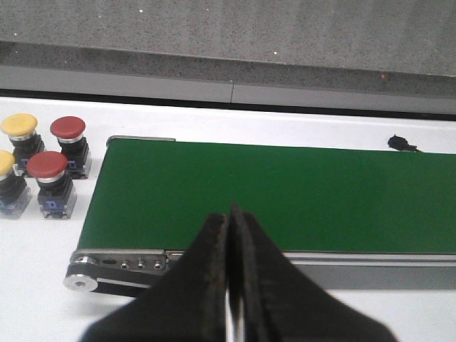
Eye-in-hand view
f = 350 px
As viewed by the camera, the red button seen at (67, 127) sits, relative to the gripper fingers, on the left.
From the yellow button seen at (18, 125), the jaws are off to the right as seen in the photo.
